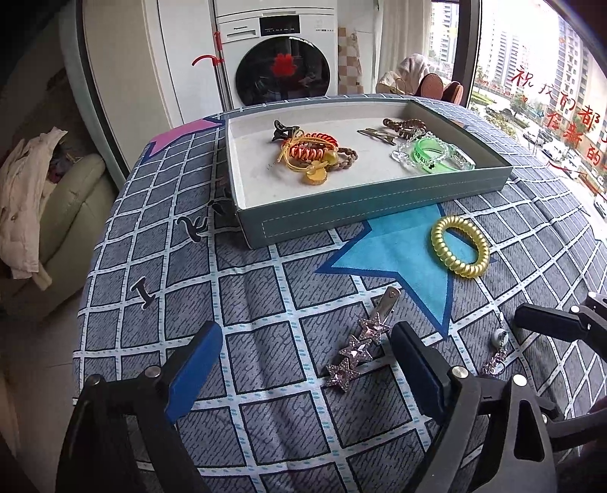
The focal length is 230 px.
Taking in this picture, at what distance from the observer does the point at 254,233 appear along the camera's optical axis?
0.14 m

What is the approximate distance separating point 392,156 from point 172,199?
0.763 ft

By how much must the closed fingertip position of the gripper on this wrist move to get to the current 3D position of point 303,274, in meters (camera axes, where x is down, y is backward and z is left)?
(-0.026, -0.012, 0.001)

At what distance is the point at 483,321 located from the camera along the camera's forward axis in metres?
0.11

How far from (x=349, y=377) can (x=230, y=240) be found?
0.392ft

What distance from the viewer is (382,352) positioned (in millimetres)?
111

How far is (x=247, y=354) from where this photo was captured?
4.50 inches

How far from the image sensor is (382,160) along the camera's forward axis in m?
0.22

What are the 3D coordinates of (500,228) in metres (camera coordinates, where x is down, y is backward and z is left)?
(-0.029, -0.161, -0.180)

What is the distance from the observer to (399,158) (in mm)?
216

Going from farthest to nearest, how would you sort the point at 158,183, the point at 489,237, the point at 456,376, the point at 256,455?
the point at 158,183
the point at 489,237
the point at 256,455
the point at 456,376

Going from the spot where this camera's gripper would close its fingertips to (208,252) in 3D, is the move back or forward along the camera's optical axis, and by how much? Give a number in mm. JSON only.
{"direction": "forward", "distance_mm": 25}

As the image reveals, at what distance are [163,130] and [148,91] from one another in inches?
7.46

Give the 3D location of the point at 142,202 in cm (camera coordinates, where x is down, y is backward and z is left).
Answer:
(-6.4, -21.1, 18.4)

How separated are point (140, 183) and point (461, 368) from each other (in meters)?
0.35

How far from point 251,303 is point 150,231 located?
131 millimetres

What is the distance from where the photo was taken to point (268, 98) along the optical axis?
0.99 metres

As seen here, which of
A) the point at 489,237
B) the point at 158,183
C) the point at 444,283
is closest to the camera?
the point at 444,283

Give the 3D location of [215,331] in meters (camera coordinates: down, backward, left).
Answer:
(0.035, -0.104, 0.044)

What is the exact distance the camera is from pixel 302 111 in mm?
271

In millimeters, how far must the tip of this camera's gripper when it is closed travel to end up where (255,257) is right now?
54

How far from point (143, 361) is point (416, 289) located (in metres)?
0.18

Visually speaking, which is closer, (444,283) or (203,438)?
(203,438)

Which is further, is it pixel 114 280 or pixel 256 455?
pixel 114 280

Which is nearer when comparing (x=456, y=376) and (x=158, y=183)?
(x=456, y=376)

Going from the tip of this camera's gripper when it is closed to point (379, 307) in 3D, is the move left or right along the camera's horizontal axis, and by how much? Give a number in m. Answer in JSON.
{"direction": "right", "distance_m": 0.040}

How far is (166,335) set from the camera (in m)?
0.12
